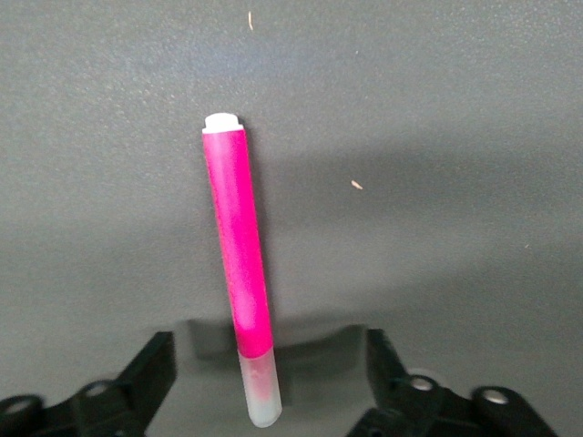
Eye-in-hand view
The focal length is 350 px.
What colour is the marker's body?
The marker's body is bright pink.
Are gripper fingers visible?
Yes, two at the bottom.
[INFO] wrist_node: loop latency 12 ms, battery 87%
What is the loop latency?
12 ms
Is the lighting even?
No, there are soft shadows across the grey surface.
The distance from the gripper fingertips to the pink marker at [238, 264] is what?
around 5.2 centimeters
